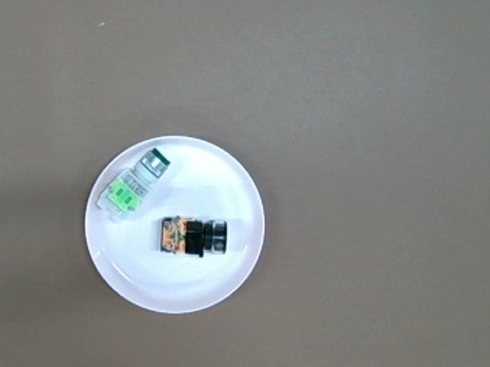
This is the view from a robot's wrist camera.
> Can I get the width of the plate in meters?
0.188 m.
